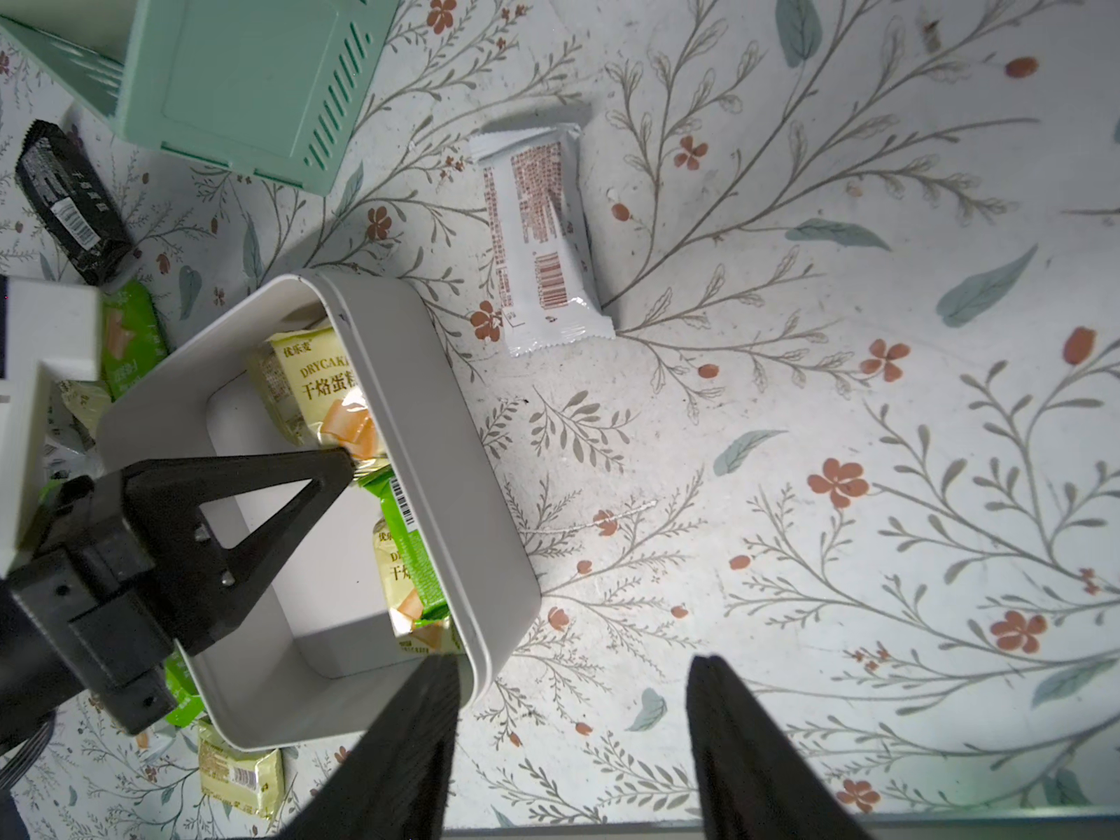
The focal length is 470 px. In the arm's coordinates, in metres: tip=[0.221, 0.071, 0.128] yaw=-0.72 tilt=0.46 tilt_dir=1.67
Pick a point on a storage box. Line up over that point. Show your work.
Storage box: at (301, 677)
Spot straight below the gripper: (673, 491)
Offset right in the image ≈ -0.225 m
Offset up in the image ≈ -0.136 m
Image right, in the arm's axes = (cos(yaw), sin(yaw)) = (cos(-0.72), sin(-0.72)) = (0.752, -0.659)
Image up, in the arm's axes = (-sin(yaw), cos(yaw)) = (0.659, 0.752)
Move = offset right × image right + offset up × image up = -0.225 × (0.752, -0.659) + (-0.136) × (0.659, 0.752) = (-0.259, 0.046) m
Target = tip + move = (0.221, 0.071) + (-0.259, 0.046) = (-0.038, 0.117) m
Distance to move = √((-0.259)² + 0.046²) = 0.263 m
Lined up before moving (within 0.02 m)? 0.263 ≥ 0.02, so no
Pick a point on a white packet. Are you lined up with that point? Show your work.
White packet: at (530, 162)
Spot straight below the gripper: (673, 491)
Offset right in the image ≈ -0.060 m
Offset up in the image ≈ 0.129 m
Image right, in the arm's axes = (cos(yaw), sin(yaw)) = (cos(-0.72), sin(-0.72)) = (0.752, -0.659)
Image up, in the arm's axes = (-sin(yaw), cos(yaw)) = (0.659, 0.752)
Move = offset right × image right + offset up × image up = -0.060 × (0.752, -0.659) + 0.129 × (0.659, 0.752) = (0.040, 0.137) m
Target = tip + move = (0.221, 0.071) + (0.040, 0.137) = (0.261, 0.208) m
Distance to move = √(0.040² + 0.137²) = 0.143 m
Lined up (within 0.02 m)? 0.143 ≥ 0.02, so no
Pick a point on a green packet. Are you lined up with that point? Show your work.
Green packet: at (133, 342)
Spot straight below the gripper: (673, 491)
Offset right in the image ≈ -0.343 m
Offset up in the image ≈ 0.057 m
Image right, in the arm's axes = (cos(yaw), sin(yaw)) = (cos(-0.72), sin(-0.72)) = (0.752, -0.659)
Image up, in the arm's axes = (-sin(yaw), cos(yaw)) = (0.659, 0.752)
Move = offset right × image right + offset up × image up = -0.343 × (0.752, -0.659) + 0.057 × (0.659, 0.752) = (-0.220, 0.269) m
Target = tip + move = (0.221, 0.071) + (-0.220, 0.269) = (0.001, 0.340) m
Distance to move = √((-0.220)² + 0.269²) = 0.348 m
Lined up (within 0.02 m)? 0.348 ≥ 0.02, so no
